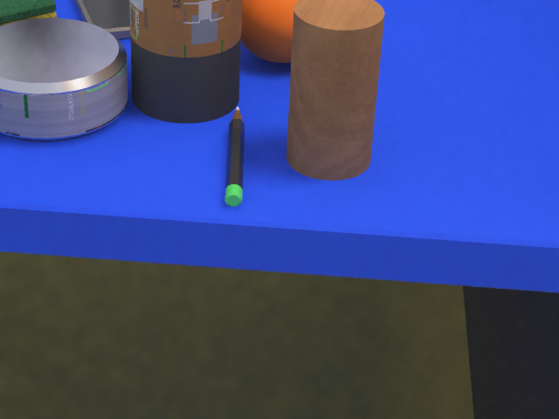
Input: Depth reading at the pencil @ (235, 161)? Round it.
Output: about 0.66 m
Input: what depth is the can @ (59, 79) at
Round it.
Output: about 0.66 m
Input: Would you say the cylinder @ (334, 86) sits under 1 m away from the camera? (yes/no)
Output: yes
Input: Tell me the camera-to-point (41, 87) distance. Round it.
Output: about 0.66 m
